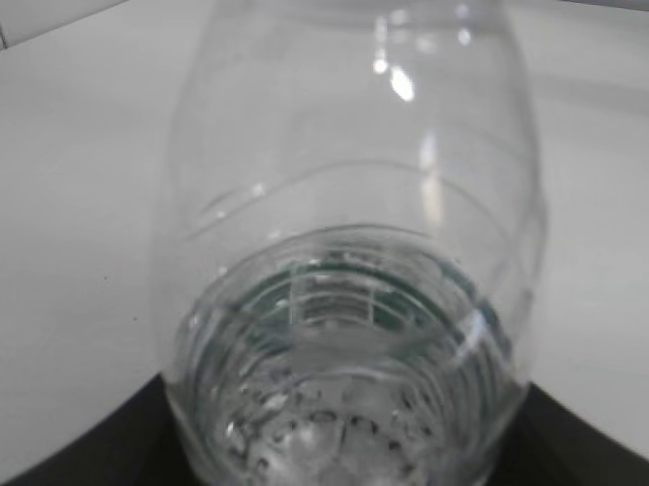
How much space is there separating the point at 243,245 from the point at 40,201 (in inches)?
4.00

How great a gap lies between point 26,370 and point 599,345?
0.21 meters

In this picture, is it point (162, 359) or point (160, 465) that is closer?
point (160, 465)

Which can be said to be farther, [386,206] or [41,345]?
[386,206]

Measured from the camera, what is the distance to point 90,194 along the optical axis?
0.25 meters

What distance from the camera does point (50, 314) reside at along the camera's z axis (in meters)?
0.19

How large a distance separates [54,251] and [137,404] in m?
0.16

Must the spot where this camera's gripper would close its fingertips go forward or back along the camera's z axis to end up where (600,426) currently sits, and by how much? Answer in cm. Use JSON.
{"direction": "forward", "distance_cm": 4.6}

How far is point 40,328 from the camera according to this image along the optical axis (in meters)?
0.19

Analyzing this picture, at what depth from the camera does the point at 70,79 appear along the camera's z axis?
33.7 cm

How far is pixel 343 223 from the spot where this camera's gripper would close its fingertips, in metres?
0.13

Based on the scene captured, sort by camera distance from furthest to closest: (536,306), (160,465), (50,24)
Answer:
(50,24) > (536,306) > (160,465)

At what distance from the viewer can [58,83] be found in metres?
0.33

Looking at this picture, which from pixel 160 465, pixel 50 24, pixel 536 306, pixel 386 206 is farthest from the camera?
pixel 50 24

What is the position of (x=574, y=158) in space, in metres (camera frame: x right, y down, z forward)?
(0.141, -0.039, 0.284)

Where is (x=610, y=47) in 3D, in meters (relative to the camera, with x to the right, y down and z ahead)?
(0.234, -0.147, 0.411)

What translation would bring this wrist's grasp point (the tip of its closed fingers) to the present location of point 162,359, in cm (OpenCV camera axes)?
(-6.1, 1.3, 6.1)

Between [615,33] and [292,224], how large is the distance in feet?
1.19

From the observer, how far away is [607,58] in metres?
0.39

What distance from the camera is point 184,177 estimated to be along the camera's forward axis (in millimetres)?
273

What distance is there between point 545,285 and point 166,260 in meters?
0.17

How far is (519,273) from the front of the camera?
22.2cm

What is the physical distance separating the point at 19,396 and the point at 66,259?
0.06 m

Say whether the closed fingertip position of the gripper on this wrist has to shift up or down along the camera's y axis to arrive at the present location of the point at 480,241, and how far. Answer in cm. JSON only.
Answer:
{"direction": "up", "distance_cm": 2.8}

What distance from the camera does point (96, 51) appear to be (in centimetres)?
37.0

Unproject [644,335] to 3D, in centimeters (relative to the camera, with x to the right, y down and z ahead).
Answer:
(12.3, 4.2, 19.4)

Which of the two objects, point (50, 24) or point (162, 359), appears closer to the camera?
point (162, 359)
